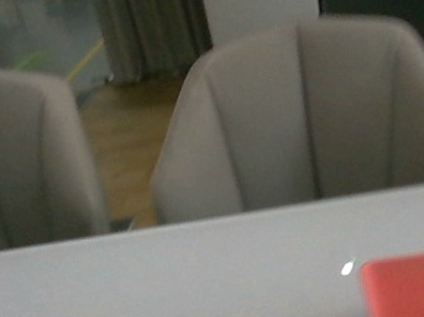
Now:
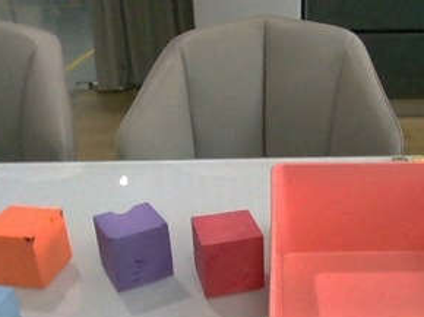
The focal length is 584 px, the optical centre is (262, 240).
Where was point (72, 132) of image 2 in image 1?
[98, 183]
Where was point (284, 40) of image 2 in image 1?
[322, 47]
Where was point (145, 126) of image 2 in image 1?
[181, 175]
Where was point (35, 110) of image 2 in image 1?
[57, 171]
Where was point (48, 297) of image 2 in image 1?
out of view
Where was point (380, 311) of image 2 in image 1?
out of view
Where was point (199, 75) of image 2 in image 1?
[232, 102]
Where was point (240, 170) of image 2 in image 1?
[300, 224]
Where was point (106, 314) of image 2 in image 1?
out of view
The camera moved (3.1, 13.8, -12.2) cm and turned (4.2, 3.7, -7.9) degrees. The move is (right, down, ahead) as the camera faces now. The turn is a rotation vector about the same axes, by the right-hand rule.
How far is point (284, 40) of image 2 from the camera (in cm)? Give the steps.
Same point in image 1: (322, 47)
Lens distortion: small
Corrected for the turn = (322, 47) rotated by (-4.2, -3.7, 7.9) degrees = (306, 101)
Shift in y = 101 - 40 = 61 px
Pixels from centre = 101 - 240 = -139 px
Depth = (focal length * move down - pixels from centre * move ahead) / shift = (584 * 13.8 - (-139) * (-12.2)) / 61 = (8059.2 - 1695.8) / 61 = 6363.4 / 61 = 104.3 cm
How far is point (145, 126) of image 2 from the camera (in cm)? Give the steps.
Same point in image 1: (181, 175)
Lens distortion: small
Corrected for the turn = (181, 175) rotated by (-4.2, -3.7, 7.9) degrees = (150, 204)
Shift in y = 204 - 126 = 78 px
Pixels from centre = 204 - 240 = -36 px
Depth = (focal length * move down - pixels from centre * move ahead) / shift = (584 * 13.8 - (-36) * (-12.2)) / 78 = (8059.2 - 439.2) / 78 = 7620 / 78 = 97.7 cm
